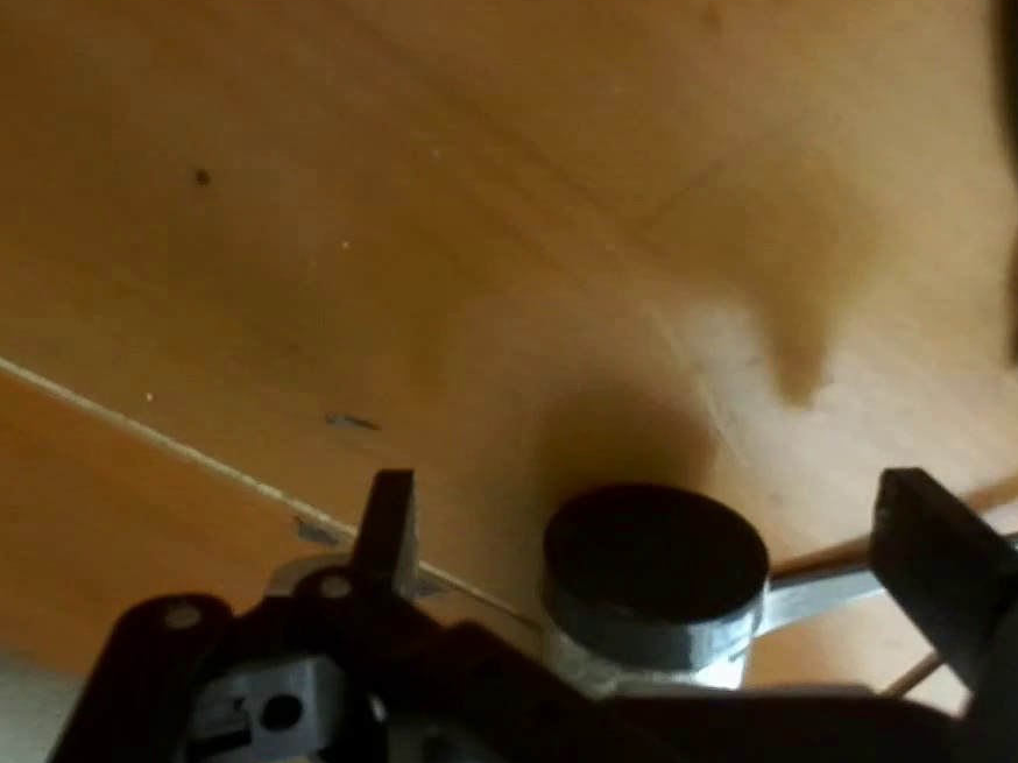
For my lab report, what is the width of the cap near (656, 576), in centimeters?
4.2 centimeters
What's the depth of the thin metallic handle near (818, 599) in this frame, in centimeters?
19.9 centimeters
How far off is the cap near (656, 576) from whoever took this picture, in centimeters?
16.5 centimeters
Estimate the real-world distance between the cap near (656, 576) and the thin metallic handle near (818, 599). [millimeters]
57 millimeters
